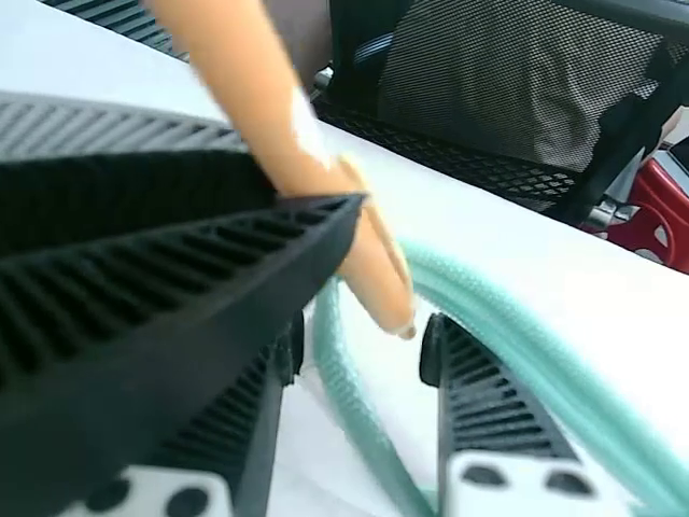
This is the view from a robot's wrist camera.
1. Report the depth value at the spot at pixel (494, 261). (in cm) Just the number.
40.5
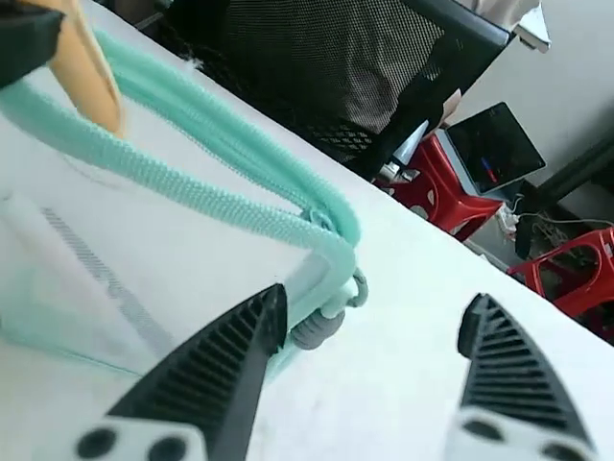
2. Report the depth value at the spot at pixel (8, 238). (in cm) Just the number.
28.1
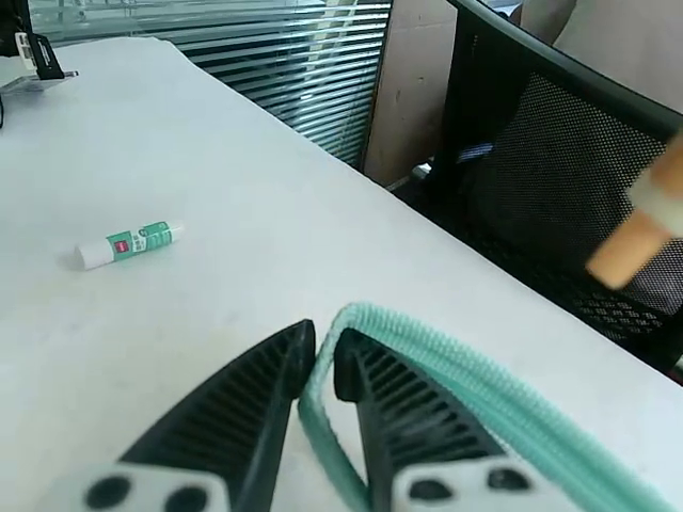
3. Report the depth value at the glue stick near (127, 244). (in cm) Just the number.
29.6
